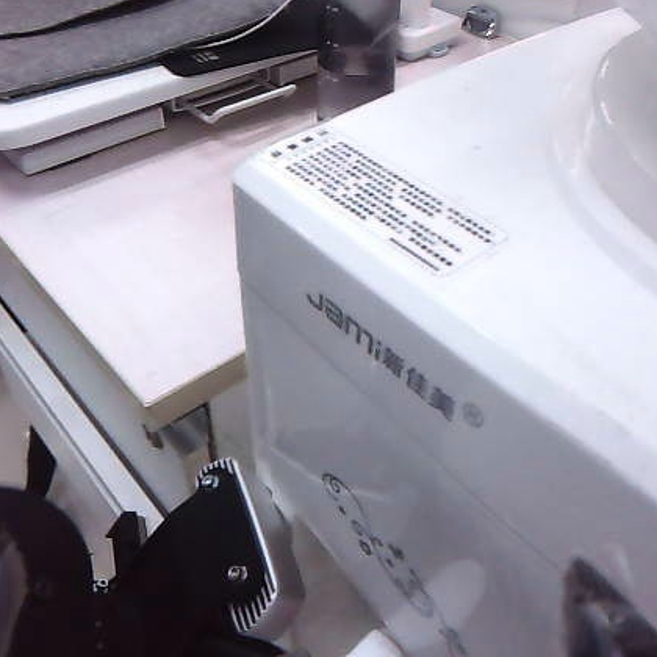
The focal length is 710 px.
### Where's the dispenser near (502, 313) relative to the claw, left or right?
Should be right.

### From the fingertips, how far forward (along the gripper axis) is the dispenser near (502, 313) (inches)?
3.2 inches forward.

